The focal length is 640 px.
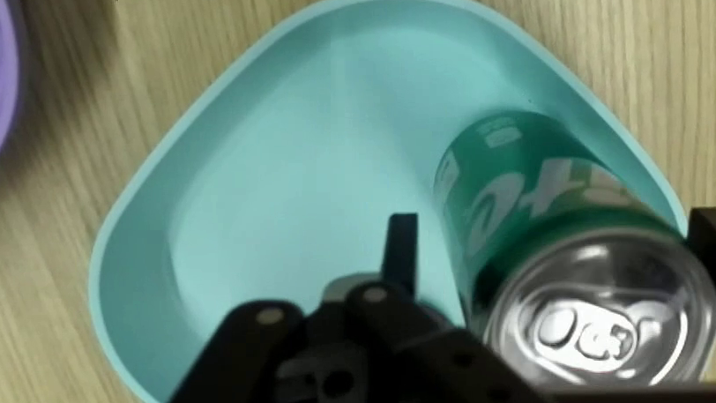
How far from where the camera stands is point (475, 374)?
8.7 cm

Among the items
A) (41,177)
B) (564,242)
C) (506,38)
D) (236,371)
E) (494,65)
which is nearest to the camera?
(236,371)

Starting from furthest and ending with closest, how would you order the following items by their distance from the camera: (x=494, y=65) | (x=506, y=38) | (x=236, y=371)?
(x=494, y=65), (x=506, y=38), (x=236, y=371)

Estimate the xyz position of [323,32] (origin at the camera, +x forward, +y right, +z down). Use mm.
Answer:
(206, -11, -54)

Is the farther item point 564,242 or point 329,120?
point 329,120

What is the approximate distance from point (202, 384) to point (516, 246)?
0.078m

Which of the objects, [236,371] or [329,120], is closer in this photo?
[236,371]

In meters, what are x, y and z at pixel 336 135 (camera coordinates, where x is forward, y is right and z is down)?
(0.232, -0.007, -0.024)

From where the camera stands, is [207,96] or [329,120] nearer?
[207,96]

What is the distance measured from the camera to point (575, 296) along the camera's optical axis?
139 mm

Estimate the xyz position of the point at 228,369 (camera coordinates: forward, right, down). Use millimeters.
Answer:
(101, -19, 25)

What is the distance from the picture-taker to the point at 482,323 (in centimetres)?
14.6

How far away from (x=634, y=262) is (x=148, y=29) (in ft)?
0.558

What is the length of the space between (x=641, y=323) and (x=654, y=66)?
12.3 cm

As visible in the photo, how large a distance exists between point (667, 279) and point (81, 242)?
20.4 cm

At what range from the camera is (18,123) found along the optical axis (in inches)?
9.20

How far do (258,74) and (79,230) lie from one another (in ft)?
0.311

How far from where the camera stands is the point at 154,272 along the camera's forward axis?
246 millimetres

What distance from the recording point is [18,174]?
241mm

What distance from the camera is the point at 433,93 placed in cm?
22.5

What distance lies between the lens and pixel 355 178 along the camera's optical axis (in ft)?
0.781

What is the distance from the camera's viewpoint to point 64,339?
0.267 m

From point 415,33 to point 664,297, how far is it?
122 millimetres
